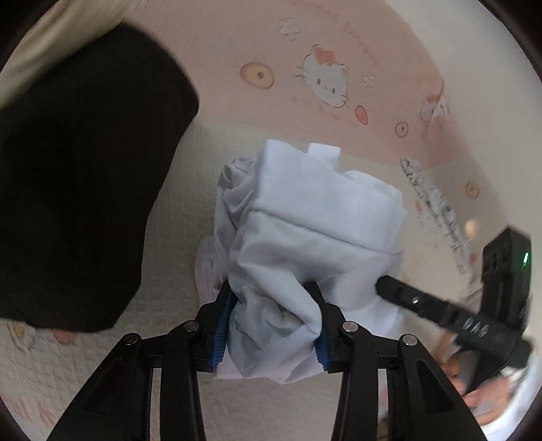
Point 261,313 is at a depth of 90 millimeters.
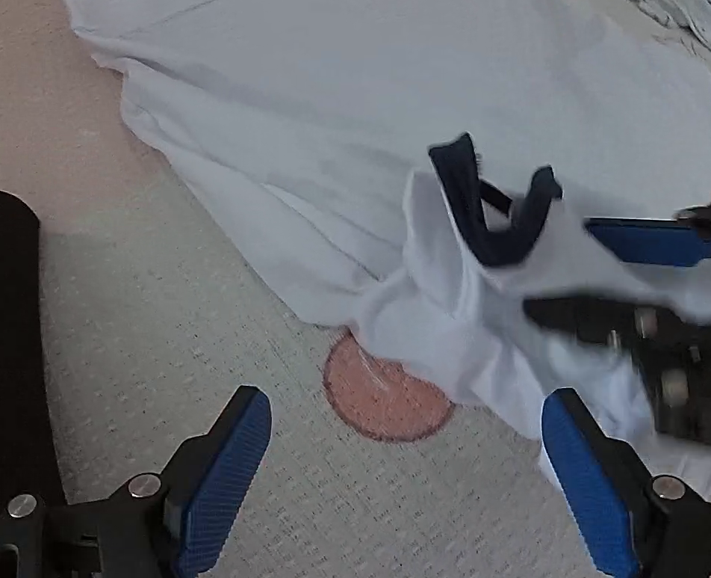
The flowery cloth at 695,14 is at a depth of 316 millimeters.
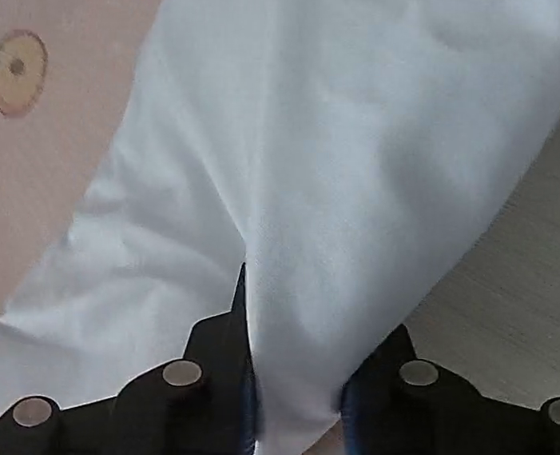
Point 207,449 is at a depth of 73 millimeters.
